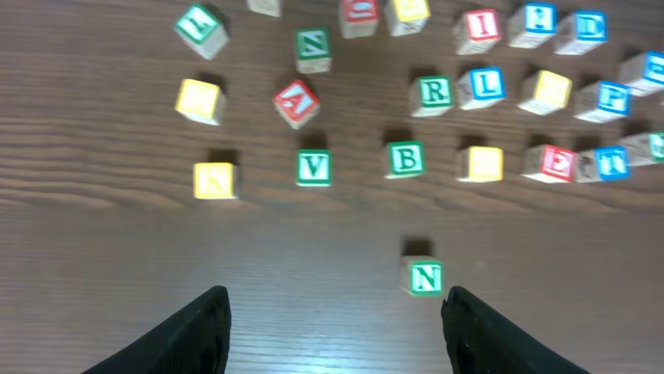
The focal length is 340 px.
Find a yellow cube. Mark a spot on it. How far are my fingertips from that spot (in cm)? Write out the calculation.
Where the fingertips would meet: at (331, 306), depth ≈ 9.5 cm
Yellow cube: at (201, 99), depth ≈ 29.1 cm
Ahead = object depth - fingertip depth = 29.1 - 9.5 = 19.6 cm
Right of the fingertips ≈ -11.4 cm
Down from the fingertips ≈ -11.0 cm
Straight-line distance = sqrt(ahead^2 + right^2 + down^2) = sqrt(19.6^2 + (-11.4)^2 + (-11.0)^2) = 25.2 cm
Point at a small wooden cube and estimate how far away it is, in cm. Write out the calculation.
Pixel: (296, 102)
Opposite edges: (282, 116), (310, 92)
Span in pixels = sqrt((310 - 282)^2 + (116 - 92)^2) = 37 px
Physical span ≈ 3.3 cm
Depth = focal length * physical span / span in pixels = 340 * 3.3 / 37 = 30.3 cm
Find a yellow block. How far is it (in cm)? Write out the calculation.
Pixel: (213, 172)
Opposite edges: (194, 181), (233, 181)
Span in pixels = 233 - 194 = 39 px
Physical span ≈ 3.3 cm
Depth = focal length * physical span / span in pixels = 340 * 3.3 / 39 = 28.8 cm
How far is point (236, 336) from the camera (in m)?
0.311
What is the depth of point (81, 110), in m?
0.312
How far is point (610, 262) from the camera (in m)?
0.345
